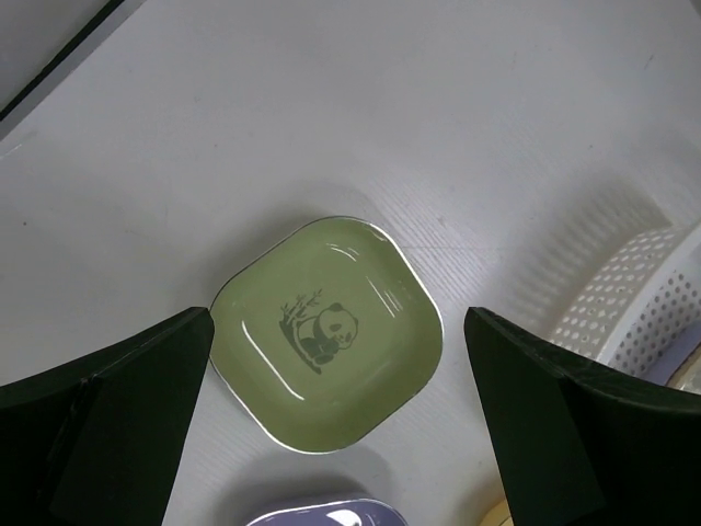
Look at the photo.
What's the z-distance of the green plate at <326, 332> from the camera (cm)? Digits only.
31.8
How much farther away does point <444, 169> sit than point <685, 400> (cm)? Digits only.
25.9
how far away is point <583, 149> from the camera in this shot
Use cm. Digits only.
35.5
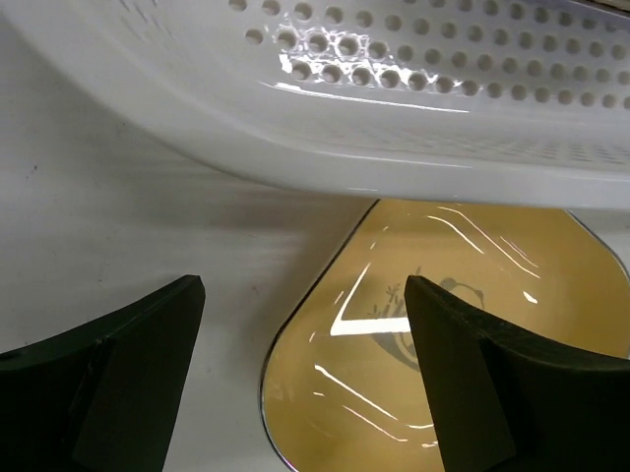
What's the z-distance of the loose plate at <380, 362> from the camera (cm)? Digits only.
17.6
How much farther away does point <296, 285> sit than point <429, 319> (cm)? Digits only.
4.2
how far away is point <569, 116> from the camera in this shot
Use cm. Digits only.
17.2
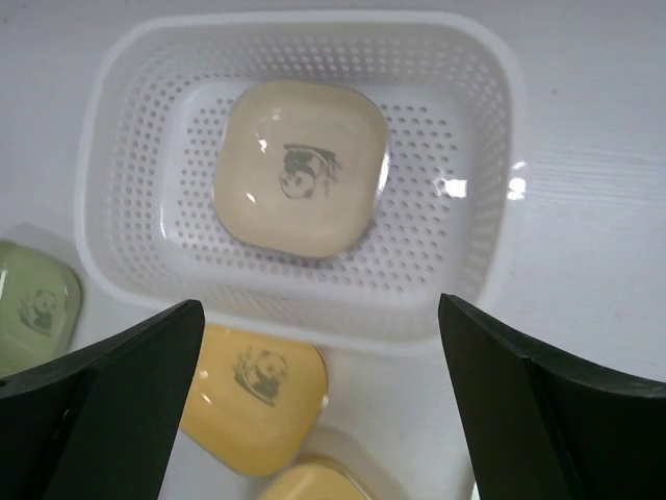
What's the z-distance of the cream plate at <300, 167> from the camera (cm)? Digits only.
37.0
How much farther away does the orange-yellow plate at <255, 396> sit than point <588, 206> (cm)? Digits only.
6.7
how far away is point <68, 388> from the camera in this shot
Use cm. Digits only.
7.5
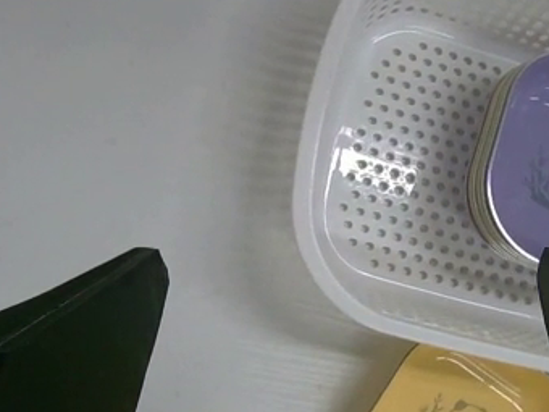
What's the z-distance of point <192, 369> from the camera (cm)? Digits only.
40.9
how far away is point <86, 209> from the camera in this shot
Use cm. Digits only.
40.9
